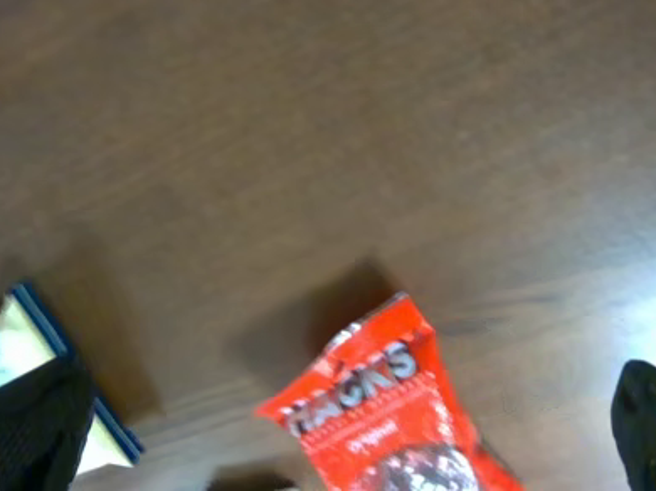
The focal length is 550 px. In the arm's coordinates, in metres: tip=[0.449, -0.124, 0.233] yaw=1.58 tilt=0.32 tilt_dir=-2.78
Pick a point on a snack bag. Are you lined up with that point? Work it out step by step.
Snack bag: pixel (379, 422)
Where the gripper would land: (396, 193)
Error right in the picture ~ -0.006 m
Error up in the picture ~ -0.129 m
Picture right, in the arm's axes = (cos(yaw), sin(yaw)) = (cos(1.58), sin(1.58)) = (-0.009, 1.000)
Picture up, in the arm's axes = (-sin(yaw), cos(yaw)) = (-1.000, -0.009)
Move = error right * picture right + error up * picture up = -0.006 * (-0.009, 1.000) + (-0.129) * (-1.000, -0.009) = (0.129, -0.005) m
Goal = tip + move = (0.449, -0.124) + (0.129, -0.005) = (0.578, -0.129) m
Distance to move = sqrt(0.129**2 + (-0.005)**2) = 0.129 m
Lined up (within 0.02 m)? 0.129 >= 0.02, so no
